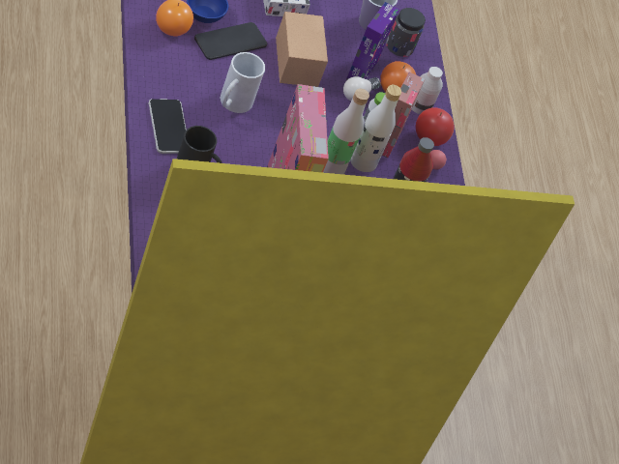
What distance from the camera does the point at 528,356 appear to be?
15.860 feet

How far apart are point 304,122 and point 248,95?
36.4cm

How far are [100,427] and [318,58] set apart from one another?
0.92 meters

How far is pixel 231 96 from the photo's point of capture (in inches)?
150.15

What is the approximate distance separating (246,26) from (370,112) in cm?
42.6

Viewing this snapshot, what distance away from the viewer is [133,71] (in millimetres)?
3845

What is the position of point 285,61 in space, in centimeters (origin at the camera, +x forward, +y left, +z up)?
(389.3, 5.1, 36.9)

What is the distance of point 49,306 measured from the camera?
4.54 m

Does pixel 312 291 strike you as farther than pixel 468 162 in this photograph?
No

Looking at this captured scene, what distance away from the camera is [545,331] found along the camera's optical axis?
490.1 cm

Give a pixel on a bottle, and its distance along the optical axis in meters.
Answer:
(428, 90), 3.922 meters

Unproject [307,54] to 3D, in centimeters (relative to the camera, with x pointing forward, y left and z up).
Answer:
(388.4, 0.5, 38.2)

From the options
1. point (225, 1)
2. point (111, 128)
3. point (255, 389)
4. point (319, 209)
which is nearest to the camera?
point (319, 209)

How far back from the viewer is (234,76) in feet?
12.38

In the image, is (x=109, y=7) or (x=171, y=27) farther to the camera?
(x=109, y=7)

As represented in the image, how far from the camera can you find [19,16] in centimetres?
511.4

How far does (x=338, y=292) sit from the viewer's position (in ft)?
11.44

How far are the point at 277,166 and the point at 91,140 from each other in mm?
1389

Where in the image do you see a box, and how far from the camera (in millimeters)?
(373,42), 3879 millimeters
